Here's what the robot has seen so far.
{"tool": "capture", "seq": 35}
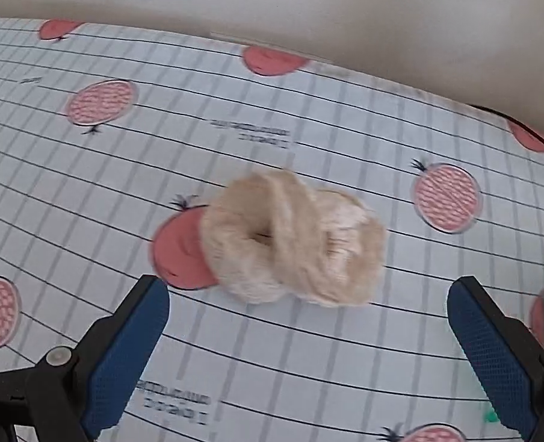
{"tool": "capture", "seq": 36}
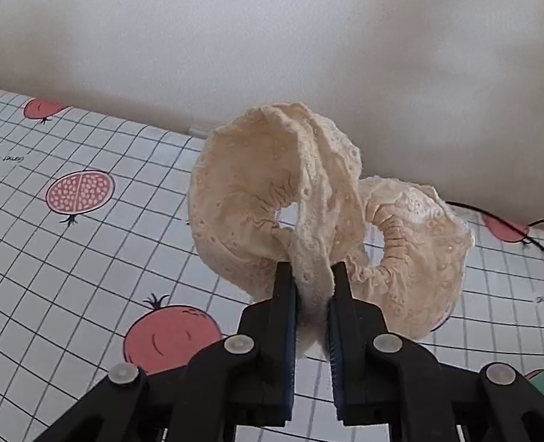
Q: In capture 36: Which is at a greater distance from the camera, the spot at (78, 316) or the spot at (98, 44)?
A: spot at (98, 44)
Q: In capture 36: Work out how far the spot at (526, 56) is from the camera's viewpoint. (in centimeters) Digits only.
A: 27.9
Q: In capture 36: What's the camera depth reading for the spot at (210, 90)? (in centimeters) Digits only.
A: 41.2
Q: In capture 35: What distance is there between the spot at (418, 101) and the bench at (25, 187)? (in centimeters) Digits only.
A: 36.1
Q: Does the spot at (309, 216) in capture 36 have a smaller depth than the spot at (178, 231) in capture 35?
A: yes
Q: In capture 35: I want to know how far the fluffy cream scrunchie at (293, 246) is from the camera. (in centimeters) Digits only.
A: 22.1
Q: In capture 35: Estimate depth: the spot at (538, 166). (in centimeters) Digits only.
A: 29.2
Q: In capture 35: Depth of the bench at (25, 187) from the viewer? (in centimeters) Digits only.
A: 25.9
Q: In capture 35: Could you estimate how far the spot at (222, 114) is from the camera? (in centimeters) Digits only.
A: 30.0
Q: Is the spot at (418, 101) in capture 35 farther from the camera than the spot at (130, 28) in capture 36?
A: no
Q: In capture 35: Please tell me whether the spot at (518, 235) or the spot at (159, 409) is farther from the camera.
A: spot at (518, 235)
